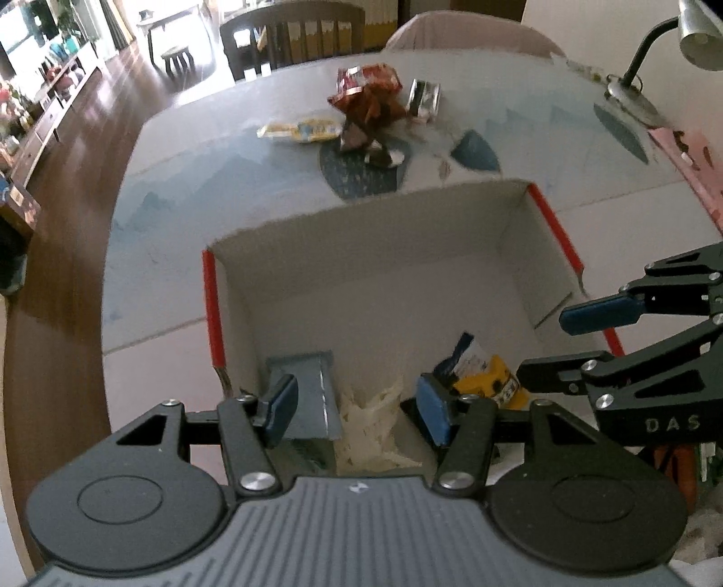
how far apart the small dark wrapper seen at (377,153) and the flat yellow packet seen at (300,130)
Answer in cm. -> About 11.9 centimeters apart.
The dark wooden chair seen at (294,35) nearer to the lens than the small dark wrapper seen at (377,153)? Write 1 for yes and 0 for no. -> 0
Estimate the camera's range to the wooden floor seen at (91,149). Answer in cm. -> The wooden floor seen at (91,149) sits about 169.3 centimeters away.
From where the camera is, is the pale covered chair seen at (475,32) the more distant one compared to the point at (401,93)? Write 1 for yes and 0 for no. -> 1
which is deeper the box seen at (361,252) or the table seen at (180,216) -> The table is farther.
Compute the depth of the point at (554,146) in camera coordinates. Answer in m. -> Around 0.444 meters.
